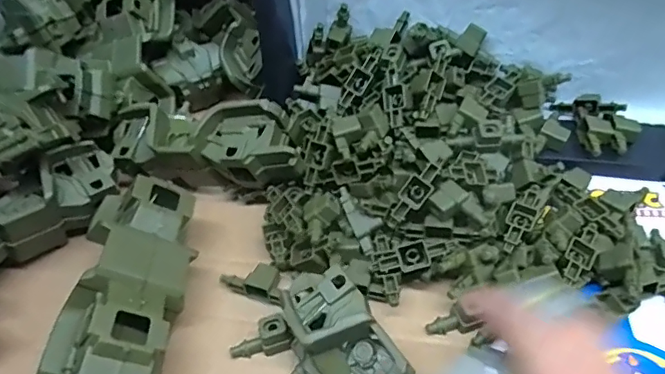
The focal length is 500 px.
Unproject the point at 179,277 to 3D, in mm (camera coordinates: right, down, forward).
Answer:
(-113, 67, 368)

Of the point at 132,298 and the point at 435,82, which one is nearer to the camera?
the point at 132,298

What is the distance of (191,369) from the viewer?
14.57 inches

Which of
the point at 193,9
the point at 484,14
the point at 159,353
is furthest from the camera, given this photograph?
the point at 193,9

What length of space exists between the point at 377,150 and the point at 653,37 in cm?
27.5

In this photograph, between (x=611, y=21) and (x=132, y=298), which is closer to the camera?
(x=132, y=298)

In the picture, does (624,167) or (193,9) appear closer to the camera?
(624,167)

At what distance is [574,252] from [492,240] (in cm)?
6.5

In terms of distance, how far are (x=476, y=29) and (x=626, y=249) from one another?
230 mm

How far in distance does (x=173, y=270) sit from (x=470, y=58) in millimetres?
328

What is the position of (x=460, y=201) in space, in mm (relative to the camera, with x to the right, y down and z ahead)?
(98, 11, 378)

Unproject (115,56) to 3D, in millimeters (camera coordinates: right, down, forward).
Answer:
(-222, -133, 507)

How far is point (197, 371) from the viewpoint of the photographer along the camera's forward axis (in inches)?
14.50

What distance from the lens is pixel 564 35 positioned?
0.463 meters

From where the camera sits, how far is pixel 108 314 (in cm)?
31.9

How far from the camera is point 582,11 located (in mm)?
449

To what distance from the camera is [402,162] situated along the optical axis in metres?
0.422

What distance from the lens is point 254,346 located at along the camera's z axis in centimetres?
36.7

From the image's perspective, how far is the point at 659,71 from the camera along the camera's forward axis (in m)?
0.461

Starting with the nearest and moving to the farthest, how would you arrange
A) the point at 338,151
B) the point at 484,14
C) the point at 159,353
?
the point at 159,353
the point at 338,151
the point at 484,14

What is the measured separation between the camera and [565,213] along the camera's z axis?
398 mm

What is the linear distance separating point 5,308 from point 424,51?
425mm

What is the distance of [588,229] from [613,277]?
43mm
